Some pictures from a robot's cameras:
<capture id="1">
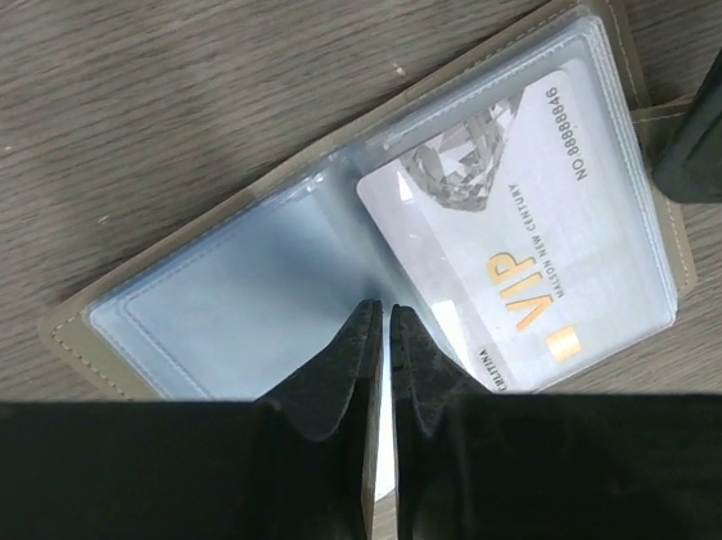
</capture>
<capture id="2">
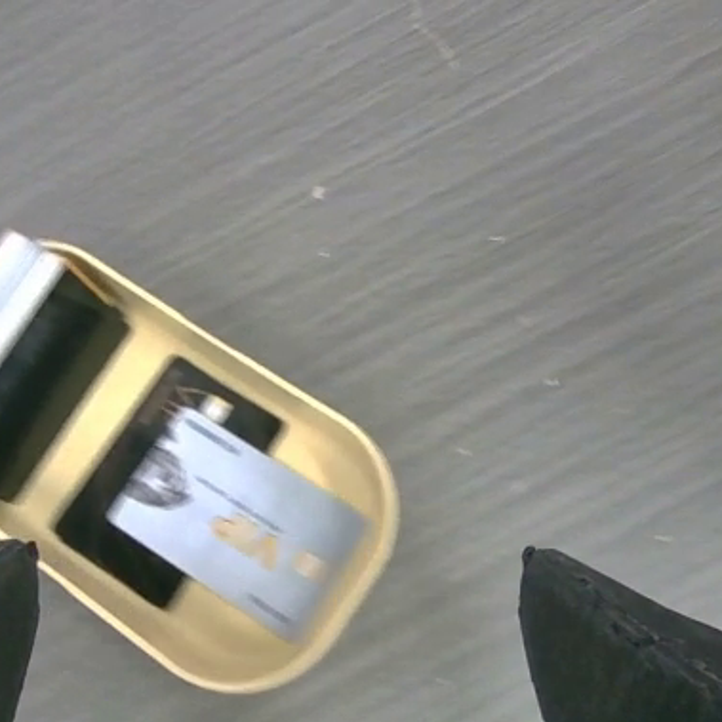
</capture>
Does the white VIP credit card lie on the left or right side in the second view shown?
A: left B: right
A
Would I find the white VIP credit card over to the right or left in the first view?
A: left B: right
B
